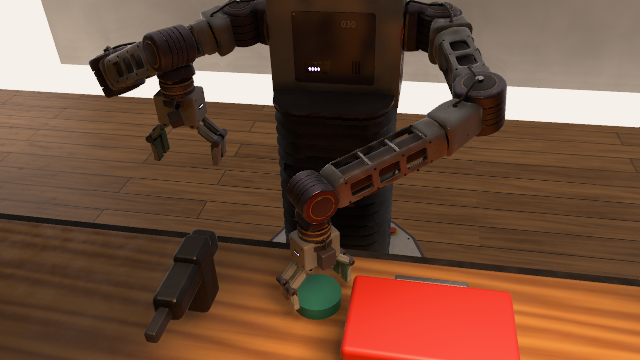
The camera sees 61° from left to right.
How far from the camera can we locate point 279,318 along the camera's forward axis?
108.2 centimetres

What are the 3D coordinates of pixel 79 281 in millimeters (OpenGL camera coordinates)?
(-526, -222, -1184)

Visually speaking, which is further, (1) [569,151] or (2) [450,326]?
(1) [569,151]

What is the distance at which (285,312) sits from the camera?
1094 millimetres

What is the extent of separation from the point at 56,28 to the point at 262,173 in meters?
2.32

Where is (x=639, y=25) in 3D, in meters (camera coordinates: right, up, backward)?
(1.941, 0.939, -3.291)

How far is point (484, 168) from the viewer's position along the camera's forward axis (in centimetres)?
284.8

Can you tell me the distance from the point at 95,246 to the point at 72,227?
111 millimetres

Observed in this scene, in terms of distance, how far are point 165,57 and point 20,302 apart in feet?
2.05

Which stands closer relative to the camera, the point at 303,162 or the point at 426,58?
the point at 303,162

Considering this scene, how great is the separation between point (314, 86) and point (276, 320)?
64.6 centimetres

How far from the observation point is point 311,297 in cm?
108.8

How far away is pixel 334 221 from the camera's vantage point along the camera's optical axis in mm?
1540

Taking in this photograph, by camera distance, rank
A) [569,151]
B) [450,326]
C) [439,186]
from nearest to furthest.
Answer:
[450,326] → [439,186] → [569,151]

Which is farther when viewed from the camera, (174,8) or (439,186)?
(174,8)

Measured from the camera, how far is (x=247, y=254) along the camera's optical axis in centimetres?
124.0

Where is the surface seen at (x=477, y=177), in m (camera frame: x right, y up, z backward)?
(0.809, 0.013, -2.782)

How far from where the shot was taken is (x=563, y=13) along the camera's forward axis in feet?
10.94

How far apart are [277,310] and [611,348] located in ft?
2.08

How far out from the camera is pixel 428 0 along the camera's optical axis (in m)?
3.44

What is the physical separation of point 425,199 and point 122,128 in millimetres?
1905

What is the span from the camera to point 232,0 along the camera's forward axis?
4.631 feet

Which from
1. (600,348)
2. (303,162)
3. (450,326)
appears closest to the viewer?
(450,326)
